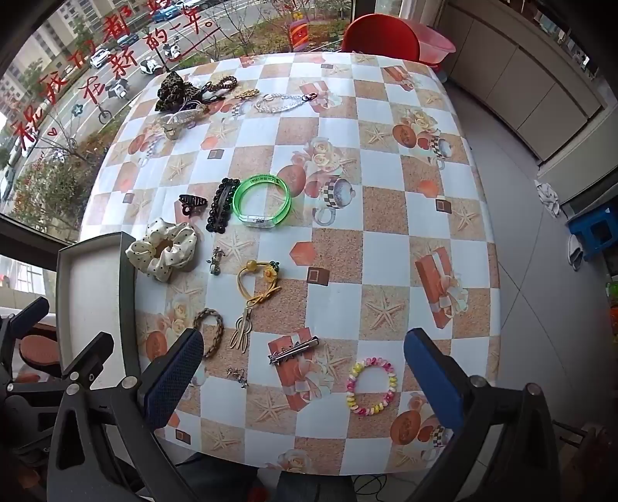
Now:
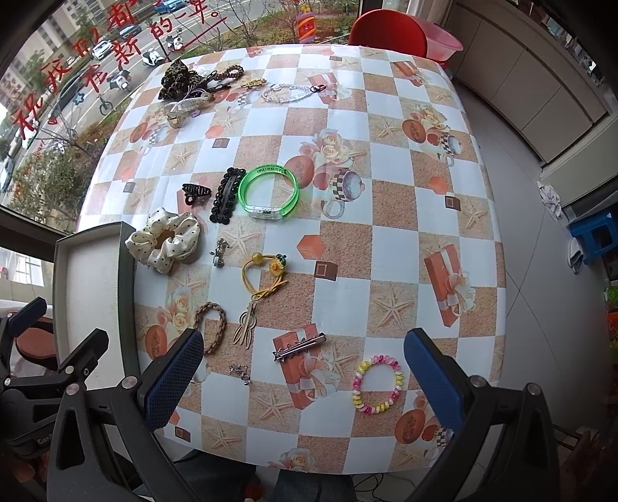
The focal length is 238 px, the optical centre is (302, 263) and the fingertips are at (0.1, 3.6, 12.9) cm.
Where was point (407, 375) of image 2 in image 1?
[400, 376]
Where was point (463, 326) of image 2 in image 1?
[456, 328]
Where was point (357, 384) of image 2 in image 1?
[351, 386]
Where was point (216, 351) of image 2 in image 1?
[214, 355]
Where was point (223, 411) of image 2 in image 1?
[221, 414]
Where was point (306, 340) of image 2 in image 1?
[299, 344]
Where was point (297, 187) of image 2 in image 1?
[290, 195]
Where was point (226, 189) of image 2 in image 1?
[221, 199]
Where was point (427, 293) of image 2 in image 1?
[419, 296]
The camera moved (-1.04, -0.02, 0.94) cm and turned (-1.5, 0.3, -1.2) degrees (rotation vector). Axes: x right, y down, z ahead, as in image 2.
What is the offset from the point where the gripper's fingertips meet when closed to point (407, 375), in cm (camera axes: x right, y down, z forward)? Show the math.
Match in image 1: (400, 376)
Lens distortion: too large to triangulate
Estimated depth ≈ 24.6 cm
Right of the camera ≈ 12.7 cm
Down from the camera ≈ 13.5 cm
Offset = (right, down, depth) − fingertips = (12.7, 13.5, 24.6) − (0.1, 3.6, 12.9) = (12.6, 9.9, 11.7) cm
Would the fingertips close on that exact spot? no
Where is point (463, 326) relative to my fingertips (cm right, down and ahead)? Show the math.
Match in image 1: (456, 328)
Lens distortion: too large to triangulate
Estimated depth ≈ 24.7 cm
Right of the camera ≈ 20.6 cm
Down from the camera ≈ 8.1 cm
Offset = (right, down, depth) − fingertips = (20.6, 8.1, 24.7) − (0.1, 3.6, 12.9) = (20.5, 4.5, 11.8) cm
Would the fingertips close on that exact spot? no
